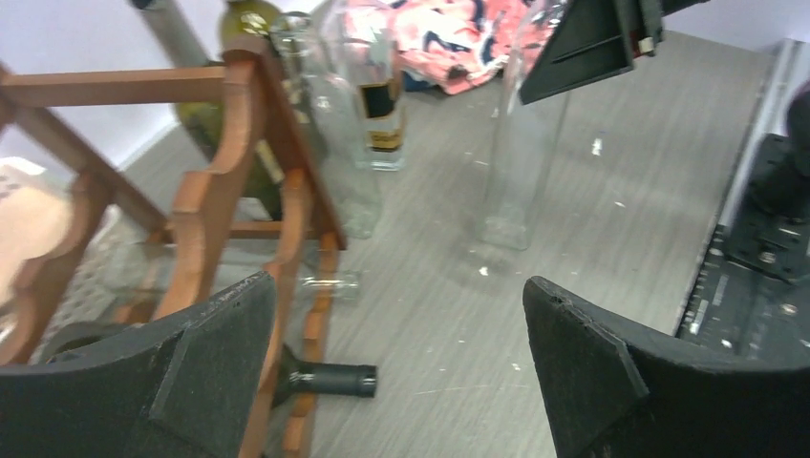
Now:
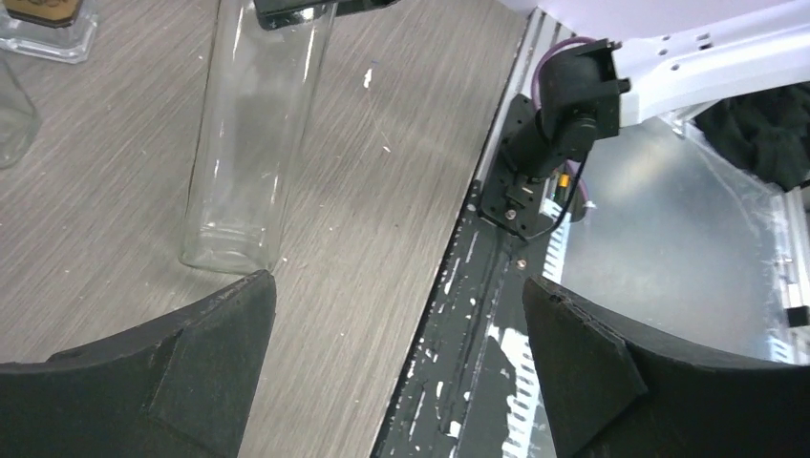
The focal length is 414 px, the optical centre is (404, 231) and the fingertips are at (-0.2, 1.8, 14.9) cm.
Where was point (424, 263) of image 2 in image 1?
[666, 303]
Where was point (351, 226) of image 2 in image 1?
[591, 271]
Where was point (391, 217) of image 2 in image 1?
[629, 262]
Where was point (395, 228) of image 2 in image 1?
[634, 272]
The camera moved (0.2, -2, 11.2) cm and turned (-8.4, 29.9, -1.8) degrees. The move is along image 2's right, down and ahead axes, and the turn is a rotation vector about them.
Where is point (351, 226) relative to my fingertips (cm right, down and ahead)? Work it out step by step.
Same point in image 1: (591, 271)
Lens distortion: small
Corrected for the turn = (591, 271) rotated by (8.4, -29.9, 1.8) degrees = (363, 210)
Disparity in y = 210 - 226 = -16 px
Pixels from centre = 210 - 231 = -21 px
Depth = (focal length × move down - pixels from centre × move ahead) / disparity = (414 × (-2) - (-21) × 11.2) / (-16) = (-828 - (-235.2)) / (-16) = -592.8 / (-16) = 37.0 cm
Right of the camera = (x - centre x) × depth / focal length = (351 - 404) × 37.0 / 414 = -4.7 cm
Down from the camera = (y - centre y) × depth / focal length = (226 - 231) × 37.0 / 414 = -0.4 cm
Offset = (right, down, depth) - fingertips = (-4.7, -0.4, 37.0) - (-0.2, 1.8, 14.9) = (-4.5, -2.2, 22.1) cm
Between the fingers? no
